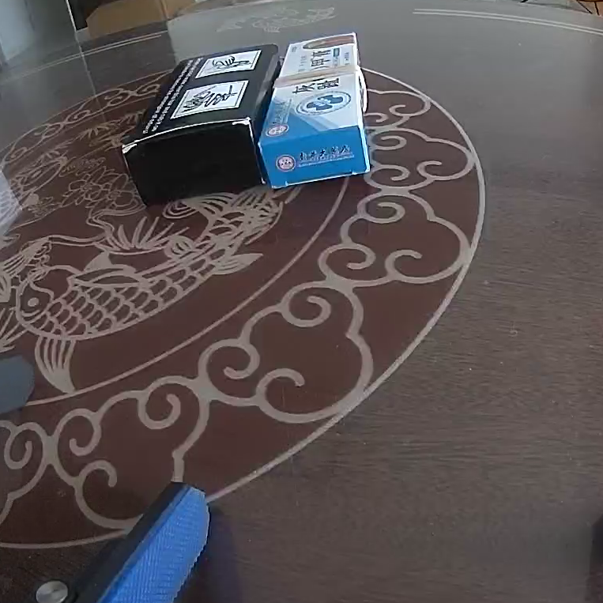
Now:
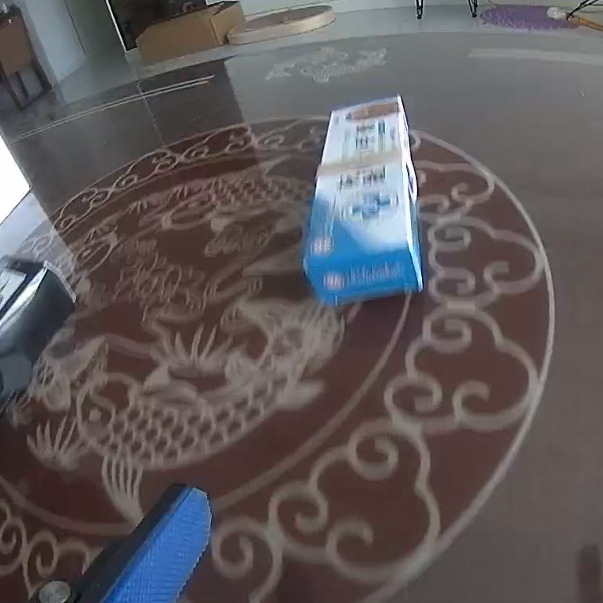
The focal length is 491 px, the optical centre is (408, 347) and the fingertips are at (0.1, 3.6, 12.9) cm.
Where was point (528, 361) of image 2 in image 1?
[459, 232]
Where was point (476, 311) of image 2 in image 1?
[410, 195]
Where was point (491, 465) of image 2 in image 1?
[424, 315]
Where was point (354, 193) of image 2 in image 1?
[309, 94]
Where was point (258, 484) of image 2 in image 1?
[189, 341]
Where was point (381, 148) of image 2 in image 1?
[335, 66]
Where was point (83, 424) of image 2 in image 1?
[20, 312]
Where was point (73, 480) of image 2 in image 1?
[7, 361]
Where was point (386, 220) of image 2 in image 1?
[339, 111]
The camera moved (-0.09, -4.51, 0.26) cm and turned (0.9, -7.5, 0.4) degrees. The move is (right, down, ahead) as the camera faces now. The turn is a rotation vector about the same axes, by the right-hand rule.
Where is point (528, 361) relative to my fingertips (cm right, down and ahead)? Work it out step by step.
In image 1: (459, 232)
Lens distortion: small
Without the rotation = (459, 232) rotated by (-0.9, 7.5, -0.4) degrees = (524, 237)
Shift in y = 237 - 361 = -124 px
Pixels from centre = 237 - 347 = -110 px
Depth = (focal length * move down - pixels from centre * move ahead) / shift = (491 * (-4.51) - (-110) * 0.26) / (-124) = (-2214.41 - (-28.6)) / (-124) = -2185.81 / (-124) = 17.6 cm
Right of the camera = (x - centre x) * depth / focal length = (528 - 408) * 17.6 / 491 = 4.3 cm
Down from the camera = (y - centre y) * depth / focal length = (361 - 347) * 17.6 / 491 = 0.5 cm
Offset = (right, down, depth) - fingertips = (4.3, 0.5, 17.6) - (0.1, 3.6, 12.9) = (4.2, -3.1, 4.7) cm
Is that point where the fingertips would close? no
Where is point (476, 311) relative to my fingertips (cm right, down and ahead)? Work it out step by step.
In image 1: (410, 195)
Lens distortion: small
Without the rotation = (410, 195) rotated by (-0.9, 7.5, -0.4) degrees = (473, 202)
Shift in y = 202 - 311 = -109 px
Pixels from centre = 202 - 347 = -145 px
Depth = (focal length * move down - pixels from centre * move ahead) / shift = (491 * (-4.51) - (-145) * 0.26) / (-109) = (-2214.41 - (-37.7)) / (-109) = -2176.71 / (-109) = 20.0 cm
Right of the camera = (x - centre x) * depth / focal length = (476 - 408) * 20.0 / 491 = 2.8 cm
Down from the camera = (y - centre y) * depth / focal length = (311 - 347) * 20.0 / 491 = -1.5 cm
Offset = (right, down, depth) - fingertips = (2.8, -1.5, 20.0) - (0.1, 3.6, 12.9) = (2.7, -5.1, 7.1) cm
Is that point where the fingertips would close? no
